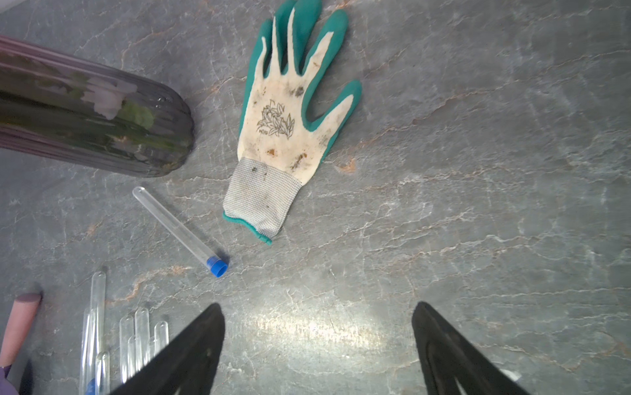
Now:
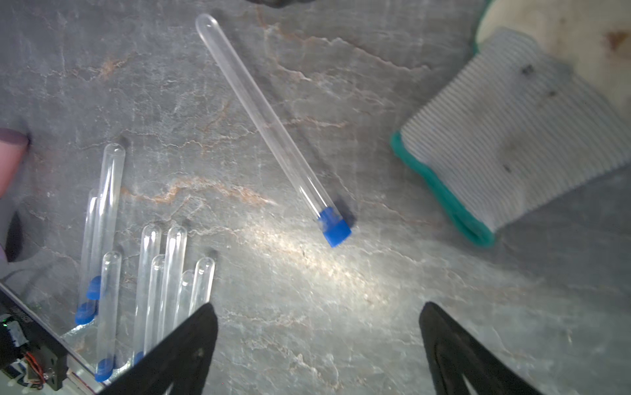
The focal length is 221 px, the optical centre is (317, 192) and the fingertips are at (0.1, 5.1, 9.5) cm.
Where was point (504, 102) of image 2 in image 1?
[252, 182]
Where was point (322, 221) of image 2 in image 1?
[211, 265]
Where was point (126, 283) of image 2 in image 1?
[114, 375]
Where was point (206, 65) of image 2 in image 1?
[142, 209]
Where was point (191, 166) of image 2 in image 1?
[144, 266]
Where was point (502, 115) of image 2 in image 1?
[254, 187]
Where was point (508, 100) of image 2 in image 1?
[253, 181]
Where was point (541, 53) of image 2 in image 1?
[256, 162]
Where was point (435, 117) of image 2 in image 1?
[231, 197]
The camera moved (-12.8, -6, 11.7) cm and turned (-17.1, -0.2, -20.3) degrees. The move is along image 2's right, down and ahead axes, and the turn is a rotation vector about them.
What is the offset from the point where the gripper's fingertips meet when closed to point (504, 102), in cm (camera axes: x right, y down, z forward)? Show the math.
Same point in image 1: (252, 182)
Lens distortion: small
Without the rotation = (252, 182) rotated by (17.1, 0.2, 20.3) degrees = (268, 90)
Disparity in x = 268 - 504 = -236 px
Pixels from centre = 268 - 317 = -49 px
Depth = (focal length * move right - pixels from centre * move ahead) / disparity = (221 * (-12.8) - (-49) * 11.7) / (-236) = (-2828.8 - (-573.3)) / (-236) = -2255.5 / (-236) = 9.6 cm
Right of the camera: about 8.1 cm
Down from the camera: about -3.6 cm
Offset = (right, down, depth) - fingertips = (8.1, -3.6, 9.6) - (0.1, 5.1, 9.5) = (8.0, -8.7, 0.1) cm
Would the fingertips close on that exact spot? no
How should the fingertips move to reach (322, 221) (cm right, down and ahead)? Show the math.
Same point in image 1: (211, 265)
Lens distortion: small
Without the rotation = (211, 265) rotated by (17.1, 0.2, 20.3) degrees = (208, 158)
Disparity in x = 208 - 322 = -114 px
Pixels from centre = 208 - 317 = -109 px
Depth = (focal length * move right - pixels from centre * move ahead) / disparity = (221 * (-12.8) - (-109) * 11.7) / (-114) = (-2828.8 - (-1275.3)) / (-114) = -1553.5 / (-114) = 13.6 cm
Right of the camera = (x - centre x) * depth / focal length = (322 - 317) * 13.6 / 221 = 0.3 cm
Down from the camera = (y - centre y) * depth / focal length = (221 - 192) * 13.6 / 221 = 1.8 cm
Offset = (right, down, depth) - fingertips = (0.3, 1.8, 13.6) - (0.1, 5.1, 9.5) = (0.2, -3.3, 4.1) cm
Would the fingertips close on that exact spot? no
